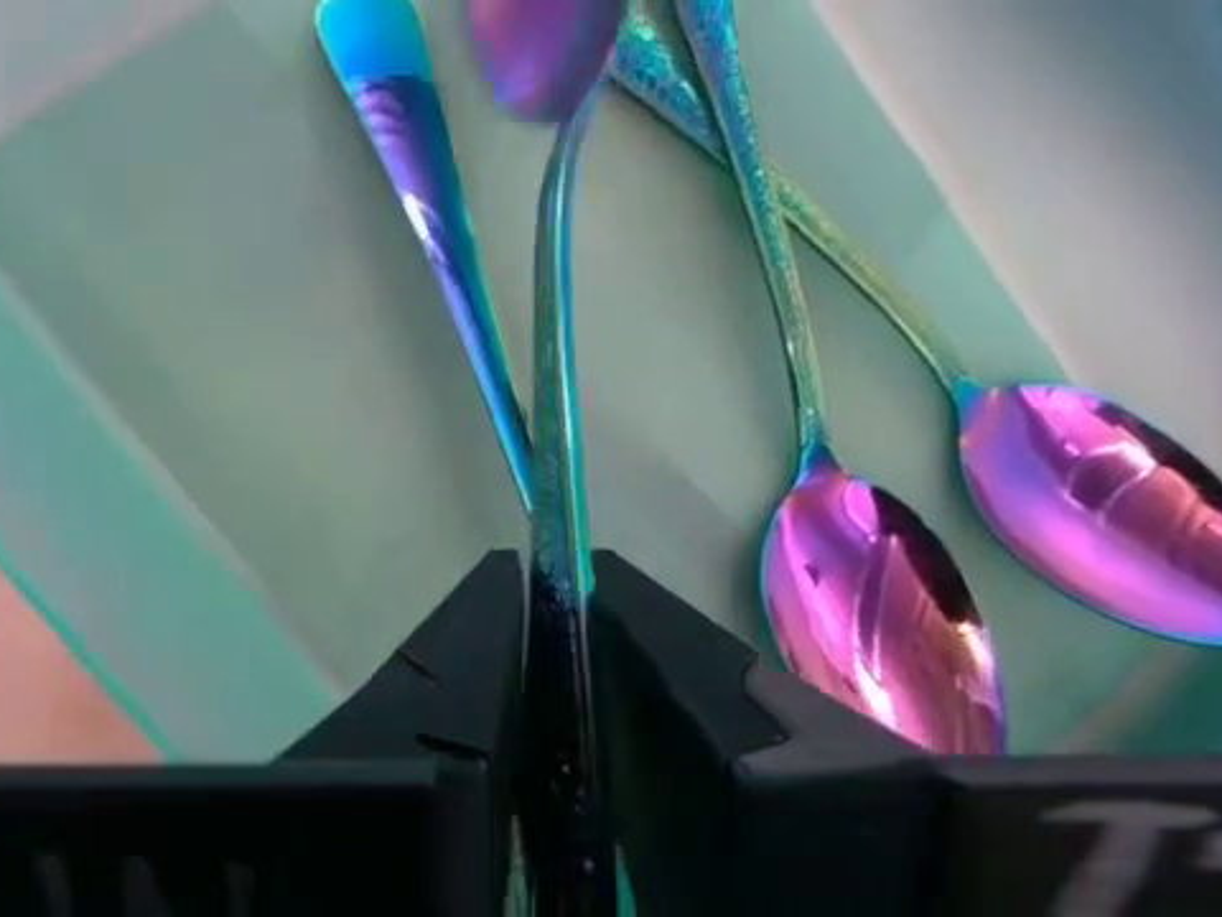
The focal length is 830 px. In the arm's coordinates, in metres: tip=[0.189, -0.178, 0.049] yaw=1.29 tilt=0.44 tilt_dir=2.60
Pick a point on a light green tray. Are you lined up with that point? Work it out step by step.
Light green tray: at (44, 199)
Spot straight below the gripper: (511, 573)
Gap right in the picture: about -0.089 m
Gap up in the picture: about 0.069 m
Picture right, in the arm's axes = (cos(yaw), sin(yaw)) = (cos(1.29), sin(1.29)) = (0.277, 0.961)
Picture up, in the arm's axes = (-sin(yaw), cos(yaw)) = (-0.961, 0.277)
Move = gap right * picture right + gap up * picture up = -0.089 * (0.277, 0.961) + 0.069 * (-0.961, 0.277) = (-0.091, -0.066) m
Target = tip + move = (0.189, -0.178) + (-0.091, -0.066) = (0.098, -0.244) m
Length of the move = sqrt((-0.091)^2 + (-0.066)^2) = 0.112 m
Lined up (within 0.02 m)? 0.112 >= 0.02, so no
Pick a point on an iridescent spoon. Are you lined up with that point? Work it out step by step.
Iridescent spoon: at (869, 607)
Spot straight below the gripper: (511, 573)
Gap right in the picture: about 0.065 m
Gap up in the picture: about -0.005 m
Picture right, in the arm's axes = (cos(yaw), sin(yaw)) = (cos(1.29), sin(1.29)) = (0.277, 0.961)
Picture up, in the arm's axes = (-sin(yaw), cos(yaw)) = (-0.961, 0.277)
Move = gap right * picture right + gap up * picture up = 0.065 * (0.277, 0.961) + (-0.005) * (-0.961, 0.277) = (0.023, 0.061) m
Target = tip + move = (0.189, -0.178) + (0.023, 0.061) = (0.212, -0.117) m
Length of the move = sqrt(0.023^2 + 0.061^2) = 0.065 m
Lined up (within 0.02 m)? 0.065 >= 0.02, so no
